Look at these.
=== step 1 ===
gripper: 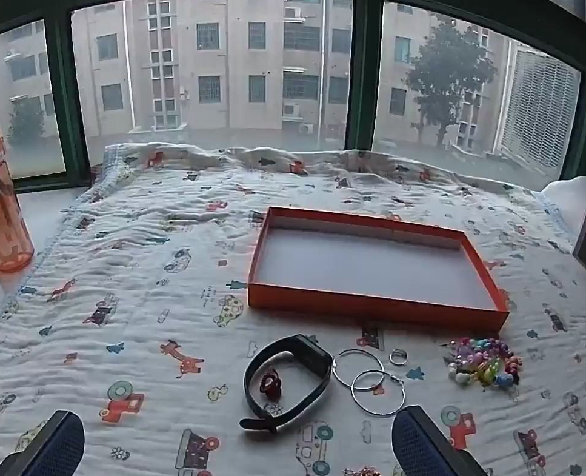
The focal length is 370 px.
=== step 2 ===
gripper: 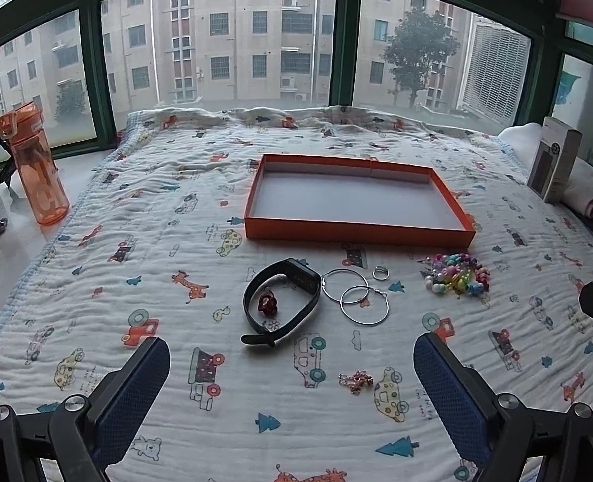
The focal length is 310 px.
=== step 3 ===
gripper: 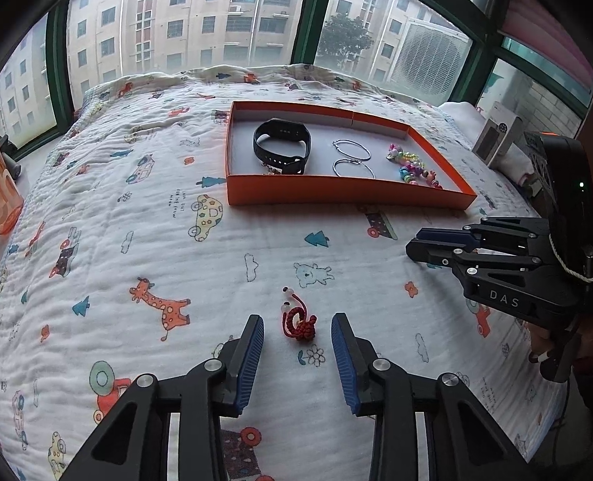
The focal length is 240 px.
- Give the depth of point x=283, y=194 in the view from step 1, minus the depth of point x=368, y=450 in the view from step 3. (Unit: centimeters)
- 55.5 cm
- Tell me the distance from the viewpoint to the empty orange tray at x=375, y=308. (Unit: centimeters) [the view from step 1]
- 37.9 cm
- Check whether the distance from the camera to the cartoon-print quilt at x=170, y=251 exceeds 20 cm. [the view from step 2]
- yes
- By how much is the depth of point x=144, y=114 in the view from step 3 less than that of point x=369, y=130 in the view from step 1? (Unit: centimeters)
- 44.3 cm
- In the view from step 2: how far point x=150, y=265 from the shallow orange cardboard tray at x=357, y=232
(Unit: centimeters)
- 24.8 cm
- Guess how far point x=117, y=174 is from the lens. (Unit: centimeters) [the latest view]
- 19.9 cm
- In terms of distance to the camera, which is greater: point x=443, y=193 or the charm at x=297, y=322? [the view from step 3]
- point x=443, y=193
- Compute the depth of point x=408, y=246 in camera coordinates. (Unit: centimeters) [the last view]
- 18.1 cm
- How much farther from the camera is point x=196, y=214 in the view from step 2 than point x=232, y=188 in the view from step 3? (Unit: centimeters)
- 23.4 cm
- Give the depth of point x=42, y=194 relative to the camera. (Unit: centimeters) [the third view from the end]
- 69.6 cm
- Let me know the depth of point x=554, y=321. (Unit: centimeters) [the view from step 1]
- 41.1 cm
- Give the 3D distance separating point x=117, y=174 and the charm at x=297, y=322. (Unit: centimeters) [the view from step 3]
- 24.6 cm
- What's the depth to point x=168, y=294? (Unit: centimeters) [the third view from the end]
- 39.7 cm
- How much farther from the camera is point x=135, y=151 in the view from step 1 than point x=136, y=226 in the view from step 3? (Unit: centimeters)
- 53.3 cm
